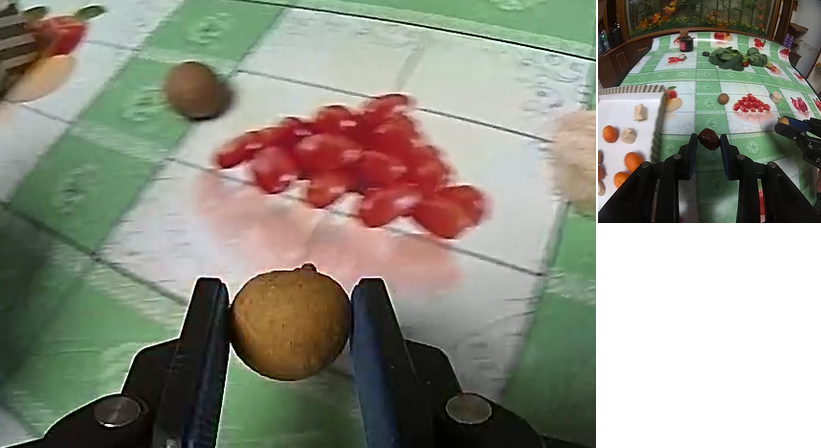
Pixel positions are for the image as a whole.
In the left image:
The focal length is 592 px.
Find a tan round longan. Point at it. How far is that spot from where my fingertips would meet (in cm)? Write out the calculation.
Where the fingertips would meet: pixel (282, 312), depth ~ 12.9 cm
Tan round longan: pixel (291, 323), depth ~ 10.8 cm
Forward = object depth - fingertip depth = 10.8 - 12.9 = -2.1 cm
Right of the fingertips ~ 0.1 cm
Down from the fingertips ~ -0.4 cm
Total distance = sqrt(forward**2 + right**2 + down**2) = sqrt((-2.1)**2 + 0.1**2 + (-0.4)**2) = 2.1 cm
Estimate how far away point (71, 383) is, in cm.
16.2
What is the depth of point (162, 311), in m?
0.17
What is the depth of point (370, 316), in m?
0.10
